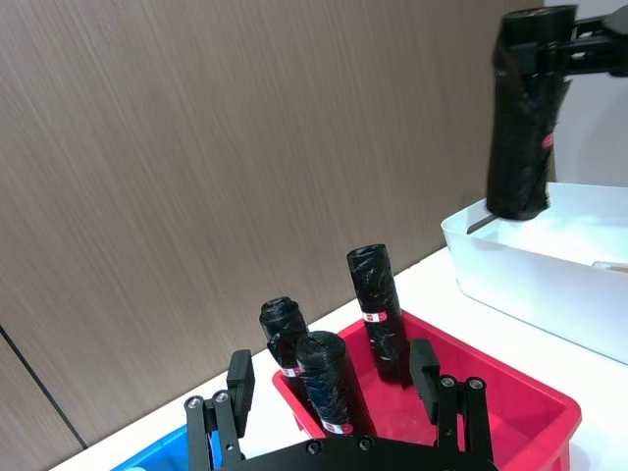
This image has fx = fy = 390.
Operator: By how much does the camera's distance to the spot at (350, 199) exceed its distance to the spot at (398, 311)?
A: 18.0cm
B: 28.4cm
Robot: A
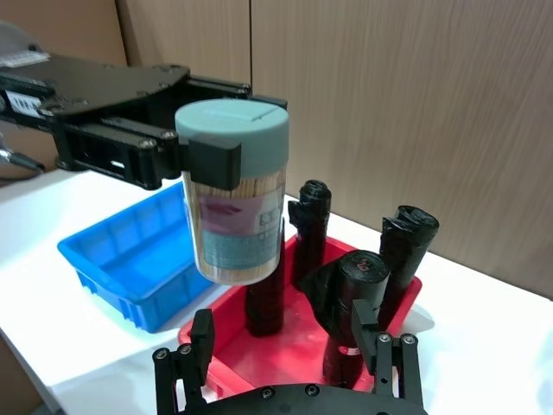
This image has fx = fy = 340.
Operator: By how much does the camera's distance to the spot at (358, 162) exceed its distance to the spot at (520, 128)?
A: 24.2cm
B: 16.4cm
C: 52.4cm
D: 35.6cm
Robot: B
